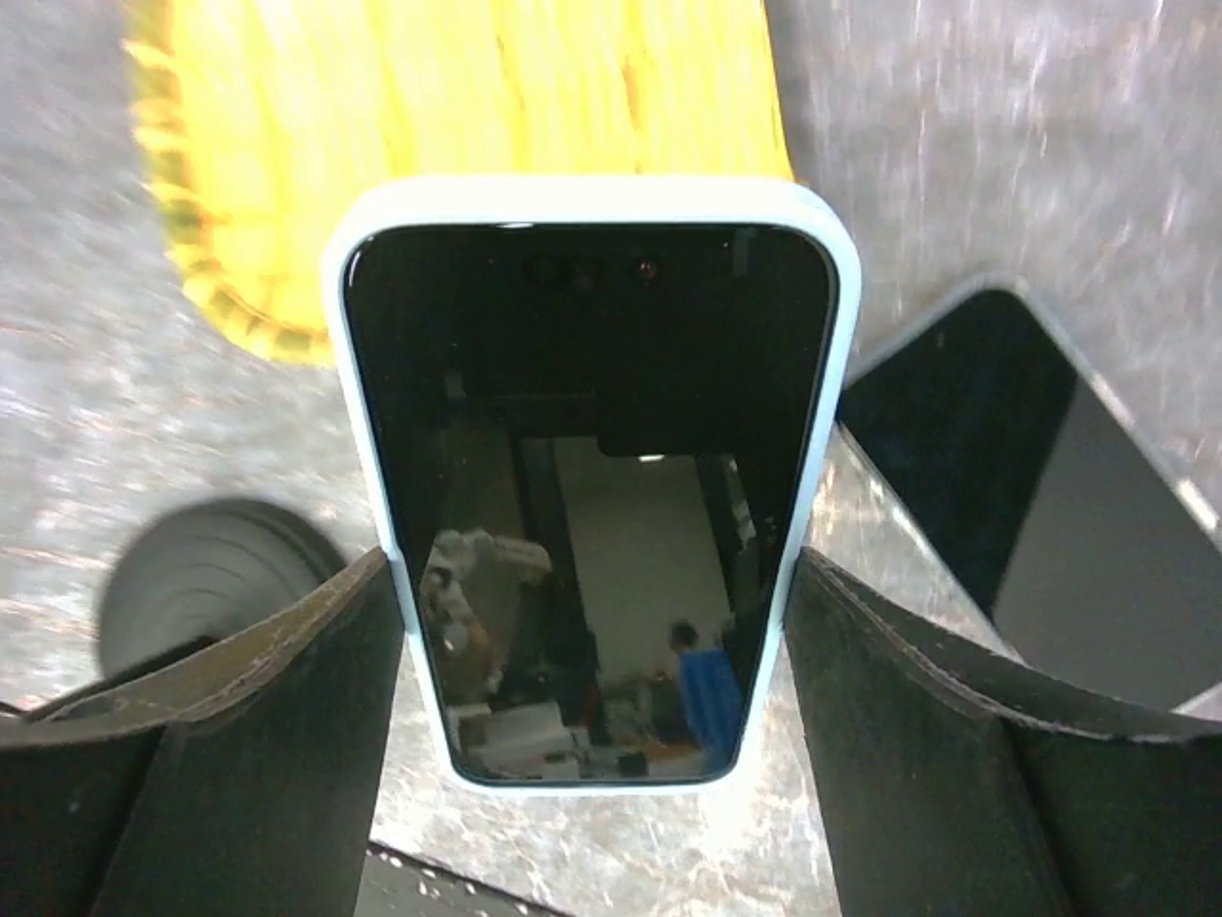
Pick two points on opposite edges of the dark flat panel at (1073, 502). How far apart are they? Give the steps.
Real span: about 6.9 cm
Endpoints: (960, 586), (1143, 451)
Apparent span = sqrt((1143 - 960)^2 + (586 - 451)^2) = 227 px
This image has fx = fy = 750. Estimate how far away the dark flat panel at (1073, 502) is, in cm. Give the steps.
Distance from the camera = focal length * real span / apparent span = 750 * 6.9 / 227 = 22.8 cm
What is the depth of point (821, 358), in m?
0.11
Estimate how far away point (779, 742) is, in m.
0.27
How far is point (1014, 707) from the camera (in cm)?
7.1
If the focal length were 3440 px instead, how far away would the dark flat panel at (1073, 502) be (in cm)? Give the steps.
Distance from the camera = focal length * real span / apparent span = 3440 * 6.9 / 227 = 104.6 cm
